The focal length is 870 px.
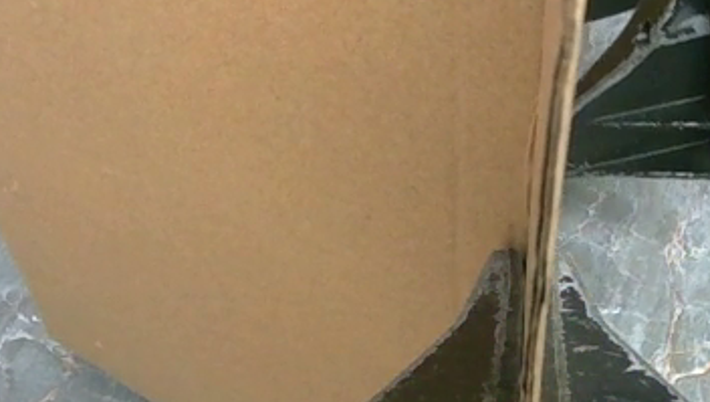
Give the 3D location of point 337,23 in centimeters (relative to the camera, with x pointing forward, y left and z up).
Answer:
(13.2, 0.2, 2.6)

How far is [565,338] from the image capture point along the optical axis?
0.100m

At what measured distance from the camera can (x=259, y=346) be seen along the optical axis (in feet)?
0.741

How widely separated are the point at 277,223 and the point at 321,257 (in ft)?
0.037

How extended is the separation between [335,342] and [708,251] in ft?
0.760

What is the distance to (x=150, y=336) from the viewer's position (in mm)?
268

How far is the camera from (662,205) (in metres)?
0.381

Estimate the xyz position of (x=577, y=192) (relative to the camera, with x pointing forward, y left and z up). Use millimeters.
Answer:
(385, -101, 3)

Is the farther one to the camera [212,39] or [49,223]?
[49,223]

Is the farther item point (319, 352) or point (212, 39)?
point (319, 352)

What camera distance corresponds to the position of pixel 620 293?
13.95 inches

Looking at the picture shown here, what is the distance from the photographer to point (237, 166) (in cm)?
17.6

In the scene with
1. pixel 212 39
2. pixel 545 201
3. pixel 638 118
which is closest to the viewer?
pixel 545 201

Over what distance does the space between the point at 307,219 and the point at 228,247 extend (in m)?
0.034

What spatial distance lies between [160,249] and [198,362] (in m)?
0.050

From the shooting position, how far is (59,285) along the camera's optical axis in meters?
0.287

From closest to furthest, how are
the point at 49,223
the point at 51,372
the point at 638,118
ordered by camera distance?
the point at 49,223
the point at 638,118
the point at 51,372

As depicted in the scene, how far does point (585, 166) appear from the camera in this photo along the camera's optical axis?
0.305 meters

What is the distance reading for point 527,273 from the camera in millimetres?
124

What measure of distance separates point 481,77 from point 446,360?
4.2 cm

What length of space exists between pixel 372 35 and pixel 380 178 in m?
0.029

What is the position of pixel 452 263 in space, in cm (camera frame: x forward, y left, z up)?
(15.2, -1.7, -1.1)
